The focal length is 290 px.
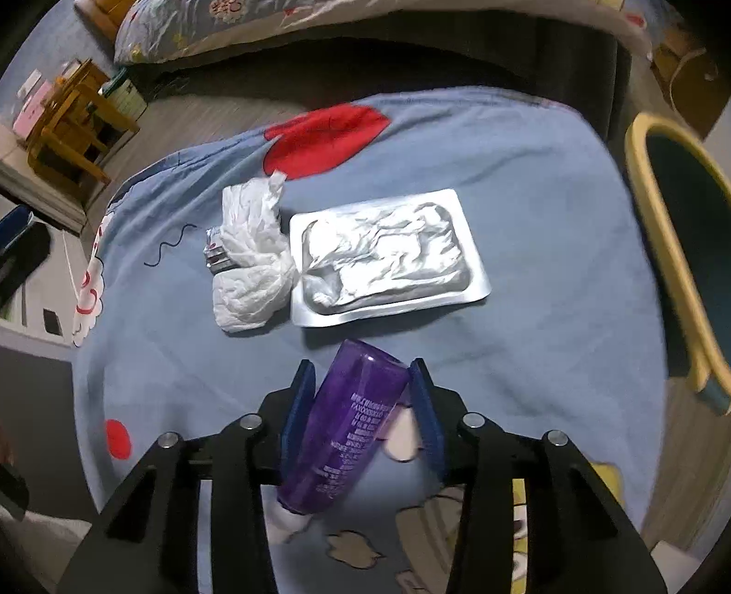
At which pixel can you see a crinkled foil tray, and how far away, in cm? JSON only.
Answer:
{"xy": [389, 258], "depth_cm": 13.6}

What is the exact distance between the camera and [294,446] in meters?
0.080

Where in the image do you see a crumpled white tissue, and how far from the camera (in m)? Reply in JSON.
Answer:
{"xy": [255, 256], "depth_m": 0.147}

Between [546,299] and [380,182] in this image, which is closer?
[546,299]

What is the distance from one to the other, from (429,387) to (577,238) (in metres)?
0.127

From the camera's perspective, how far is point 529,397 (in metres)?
0.119

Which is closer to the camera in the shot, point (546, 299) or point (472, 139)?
point (546, 299)

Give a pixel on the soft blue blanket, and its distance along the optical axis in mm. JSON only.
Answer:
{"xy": [528, 219], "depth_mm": 141}

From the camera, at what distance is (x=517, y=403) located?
0.120 m

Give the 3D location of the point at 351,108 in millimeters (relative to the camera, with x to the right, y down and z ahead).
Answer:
(-9, -134, 171)

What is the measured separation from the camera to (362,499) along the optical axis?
0.121 metres

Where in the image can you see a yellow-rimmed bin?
(681,256)

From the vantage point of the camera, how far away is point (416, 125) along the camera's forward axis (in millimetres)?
168

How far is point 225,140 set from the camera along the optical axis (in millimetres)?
199

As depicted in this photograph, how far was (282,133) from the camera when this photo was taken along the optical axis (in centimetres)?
17.5

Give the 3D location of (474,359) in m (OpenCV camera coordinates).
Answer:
(0.054, 0.031, 0.131)

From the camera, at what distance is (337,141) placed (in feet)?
0.573

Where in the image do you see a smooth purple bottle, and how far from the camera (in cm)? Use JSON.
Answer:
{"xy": [345, 427], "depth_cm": 10.2}

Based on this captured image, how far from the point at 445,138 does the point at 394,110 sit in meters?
0.043

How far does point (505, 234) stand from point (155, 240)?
0.262 metres

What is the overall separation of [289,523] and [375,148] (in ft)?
0.787

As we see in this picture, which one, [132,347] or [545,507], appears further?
[132,347]
